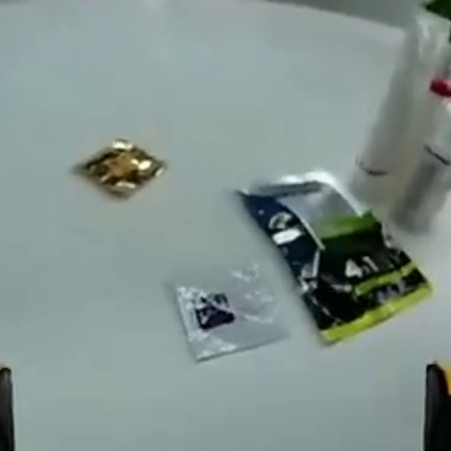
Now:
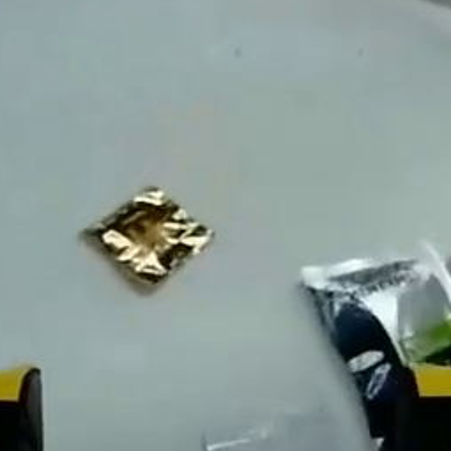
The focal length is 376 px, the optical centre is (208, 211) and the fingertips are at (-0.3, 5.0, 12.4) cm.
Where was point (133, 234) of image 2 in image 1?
[110, 167]
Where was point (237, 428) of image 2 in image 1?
[194, 278]
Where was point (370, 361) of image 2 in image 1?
[290, 237]
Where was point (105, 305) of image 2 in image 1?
[92, 208]
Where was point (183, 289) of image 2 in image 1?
[148, 196]
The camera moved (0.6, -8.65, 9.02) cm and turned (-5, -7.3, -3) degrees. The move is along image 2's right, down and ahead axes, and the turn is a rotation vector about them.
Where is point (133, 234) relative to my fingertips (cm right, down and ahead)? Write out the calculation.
In image 1: (110, 167)
Lens distortion: small
Without the rotation = (110, 167) rotated by (5, 7.3, 3) degrees = (162, 131)
Disparity in y = 131 - 234 = -103 px
Pixels from centre = 131 - 211 = -80 px
Depth = (focal length × move down - pixels from centre × move ahead) / disparity = (376 × (-8.65) - (-80) × 9.02) / (-103) = (-3252.4 - (-721.6)) / (-103) = -2530.8 / (-103) = 24.6 cm
Right of the camera = (x - centre x) × depth / focal length = (133 - 208) × 24.6 / 376 = -4.9 cm
Down from the camera = (y - centre y) × depth / focal length = (234 - 211) × 24.6 / 376 = 1.5 cm
From the fingertips = (right, down, depth) - fingertips = (-4.9, 1.5, 24.6) - (-0.3, 5.0, 12.4) = (-4.6, -3.5, 12.2) cm
Would the fingertips close on that exact spot? no
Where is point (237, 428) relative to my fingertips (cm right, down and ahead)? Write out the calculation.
In image 1: (194, 278)
Lens distortion: too large to triangulate
Depth by eye ≈ 16.3 cm
Right of the camera ≈ 1.5 cm
Down from the camera ≈ 10.8 cm
From the fingertips = (right, down, depth) - fingertips = (1.5, 10.8, 16.3) - (-0.3, 5.0, 12.4) = (1.8, 5.8, 3.9) cm
Would the fingertips close on that exact spot? no
